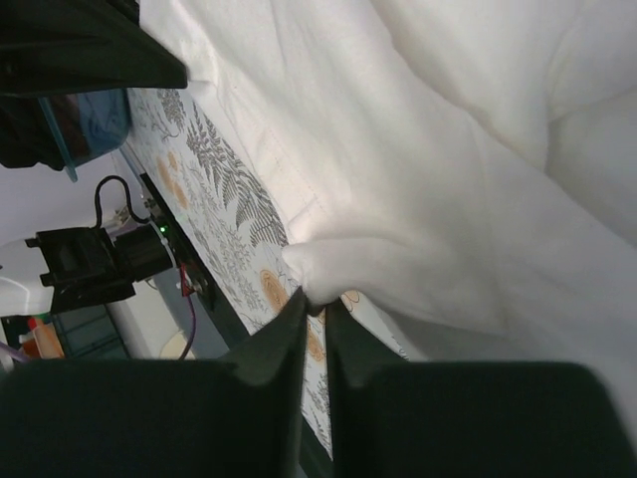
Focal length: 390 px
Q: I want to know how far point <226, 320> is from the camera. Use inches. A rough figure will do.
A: around 17 inches
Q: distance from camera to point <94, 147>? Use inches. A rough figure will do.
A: around 16 inches
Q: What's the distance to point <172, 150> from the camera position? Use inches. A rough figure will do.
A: around 14 inches
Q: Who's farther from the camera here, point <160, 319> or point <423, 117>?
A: point <160, 319>
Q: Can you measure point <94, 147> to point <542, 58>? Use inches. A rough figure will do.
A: around 17 inches
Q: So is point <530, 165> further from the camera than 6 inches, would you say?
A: no
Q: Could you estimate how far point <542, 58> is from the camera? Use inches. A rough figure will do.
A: around 3 inches
